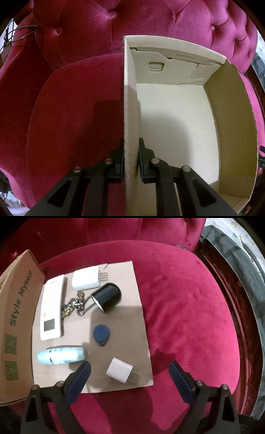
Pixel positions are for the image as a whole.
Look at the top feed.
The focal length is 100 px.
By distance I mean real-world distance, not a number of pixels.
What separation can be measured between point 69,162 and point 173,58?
279 millimetres

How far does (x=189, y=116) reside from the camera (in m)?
0.191

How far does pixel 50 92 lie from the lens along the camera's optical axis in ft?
0.769

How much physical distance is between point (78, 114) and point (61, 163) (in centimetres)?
11.3

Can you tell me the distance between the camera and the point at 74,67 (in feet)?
0.887

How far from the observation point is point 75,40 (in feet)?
0.721

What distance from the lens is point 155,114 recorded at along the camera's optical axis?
195 millimetres

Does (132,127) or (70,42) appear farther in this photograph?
(70,42)

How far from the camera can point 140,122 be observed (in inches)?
7.44

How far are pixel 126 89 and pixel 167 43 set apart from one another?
0.115m

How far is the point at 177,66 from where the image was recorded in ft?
0.554

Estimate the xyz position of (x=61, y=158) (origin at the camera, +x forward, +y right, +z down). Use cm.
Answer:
(16.3, -14.4, 9.1)

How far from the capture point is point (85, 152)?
16.9cm

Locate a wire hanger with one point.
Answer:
(20,33)

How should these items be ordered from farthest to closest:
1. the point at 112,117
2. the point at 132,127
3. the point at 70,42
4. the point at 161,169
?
the point at 70,42 → the point at 112,117 → the point at 132,127 → the point at 161,169

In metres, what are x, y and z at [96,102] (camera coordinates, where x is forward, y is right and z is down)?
(0.211, -0.074, -0.026)

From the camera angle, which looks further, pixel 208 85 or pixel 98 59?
pixel 98 59

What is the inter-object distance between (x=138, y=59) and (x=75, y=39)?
23.8 centimetres
